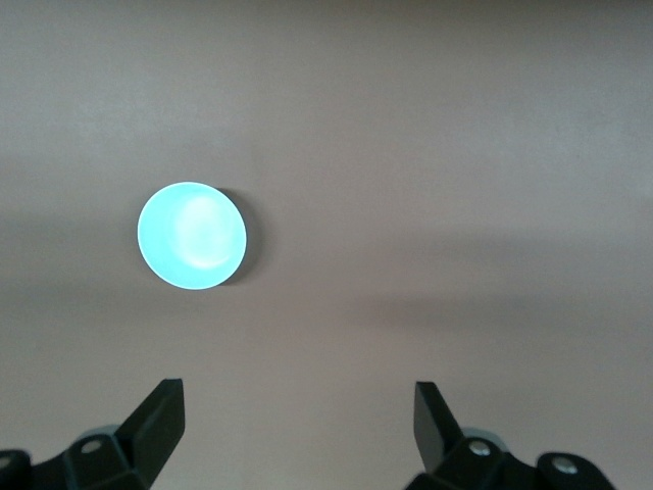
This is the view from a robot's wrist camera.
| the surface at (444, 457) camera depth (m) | 0.109 |
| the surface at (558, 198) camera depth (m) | 0.473 |
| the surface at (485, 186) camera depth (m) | 0.469 |
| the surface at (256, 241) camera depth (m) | 0.480 |
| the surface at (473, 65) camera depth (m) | 0.443 |
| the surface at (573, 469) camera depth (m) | 0.093 |
